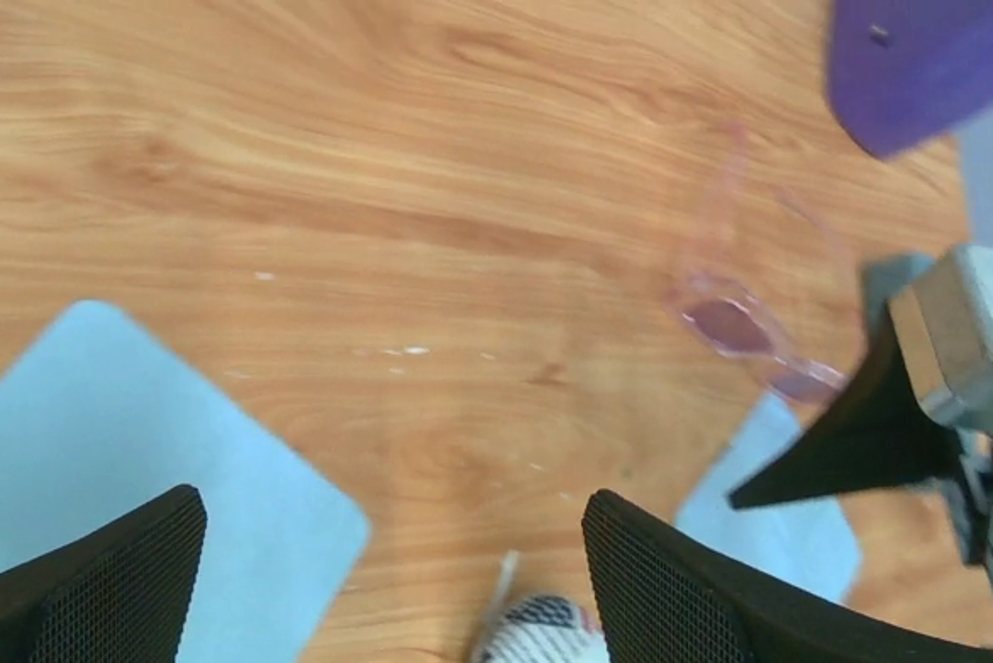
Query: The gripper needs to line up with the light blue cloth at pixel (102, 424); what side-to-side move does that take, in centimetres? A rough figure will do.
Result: 10 centimetres to the left
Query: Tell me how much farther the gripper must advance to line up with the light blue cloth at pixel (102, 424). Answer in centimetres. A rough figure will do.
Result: 7 centimetres
